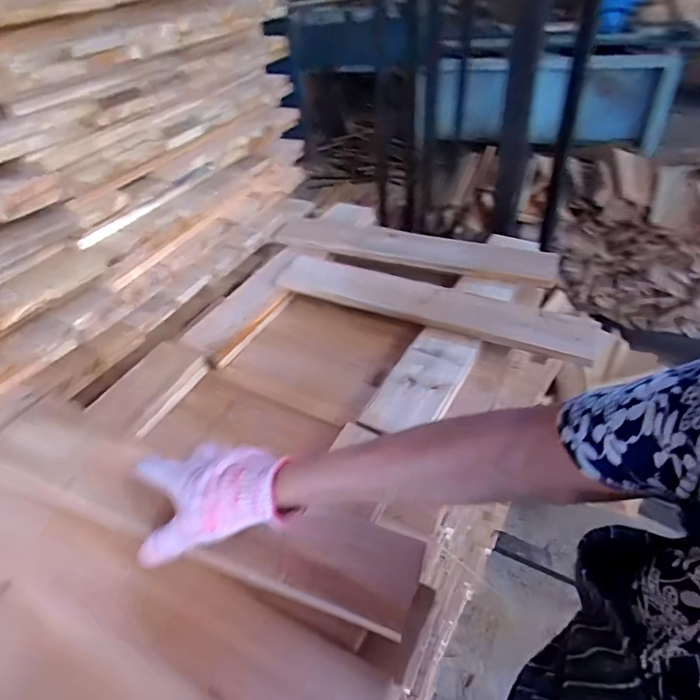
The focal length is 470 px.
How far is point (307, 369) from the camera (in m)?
0.723
